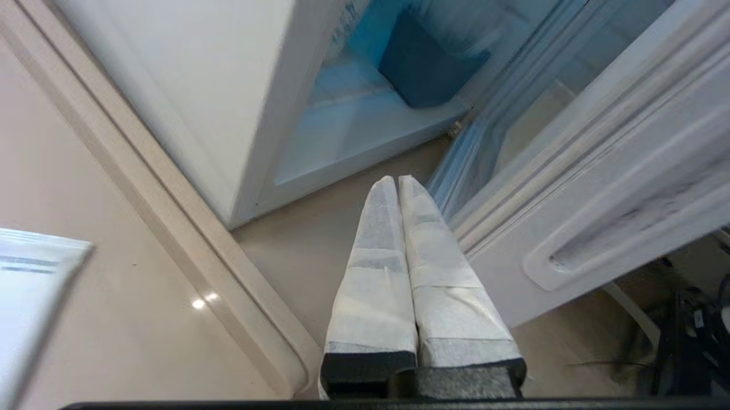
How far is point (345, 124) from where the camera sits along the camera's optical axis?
361mm

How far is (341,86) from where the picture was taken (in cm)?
39.3

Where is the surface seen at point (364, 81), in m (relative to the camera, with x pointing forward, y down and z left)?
(0.419, -0.145, -0.001)

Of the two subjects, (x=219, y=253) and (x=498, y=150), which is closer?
(x=219, y=253)

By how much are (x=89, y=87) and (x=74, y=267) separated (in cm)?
15.2

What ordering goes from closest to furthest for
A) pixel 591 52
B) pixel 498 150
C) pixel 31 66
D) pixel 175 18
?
pixel 175 18 < pixel 31 66 < pixel 591 52 < pixel 498 150

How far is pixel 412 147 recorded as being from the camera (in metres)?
0.471

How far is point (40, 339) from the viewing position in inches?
8.29

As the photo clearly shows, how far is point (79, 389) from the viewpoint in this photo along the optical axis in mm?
205

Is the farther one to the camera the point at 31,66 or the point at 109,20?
the point at 31,66

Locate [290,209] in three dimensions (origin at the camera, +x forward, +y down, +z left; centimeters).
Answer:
(33.4, 0.0, 6.6)

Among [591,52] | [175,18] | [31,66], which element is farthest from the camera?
[591,52]

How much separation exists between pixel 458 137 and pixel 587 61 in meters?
0.165

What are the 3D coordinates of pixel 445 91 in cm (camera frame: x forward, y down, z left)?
(42.1, -13.3, -9.2)

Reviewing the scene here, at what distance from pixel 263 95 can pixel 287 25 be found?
0.038 meters

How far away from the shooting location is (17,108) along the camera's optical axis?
0.933ft

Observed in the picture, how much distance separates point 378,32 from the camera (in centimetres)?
38.9

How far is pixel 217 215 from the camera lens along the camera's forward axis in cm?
27.5

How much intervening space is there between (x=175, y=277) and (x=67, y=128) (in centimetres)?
14.8

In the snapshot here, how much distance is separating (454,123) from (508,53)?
104 millimetres

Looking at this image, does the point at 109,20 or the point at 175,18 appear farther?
the point at 109,20

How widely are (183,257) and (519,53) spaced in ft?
1.278

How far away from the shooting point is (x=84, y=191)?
269 millimetres
